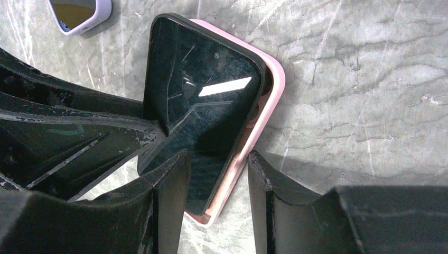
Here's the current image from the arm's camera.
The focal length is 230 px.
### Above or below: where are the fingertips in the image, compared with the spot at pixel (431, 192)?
Above.

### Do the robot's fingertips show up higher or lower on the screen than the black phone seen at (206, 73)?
Lower.

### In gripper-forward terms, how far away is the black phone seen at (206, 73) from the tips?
1.9cm forward.

